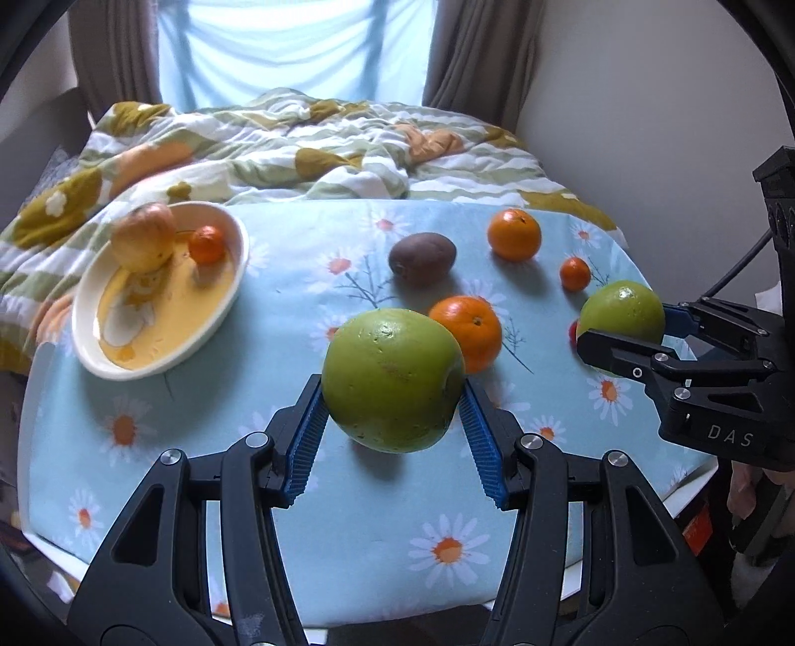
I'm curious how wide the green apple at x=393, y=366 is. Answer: about 4.8 centimeters
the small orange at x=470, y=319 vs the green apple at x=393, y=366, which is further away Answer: the small orange
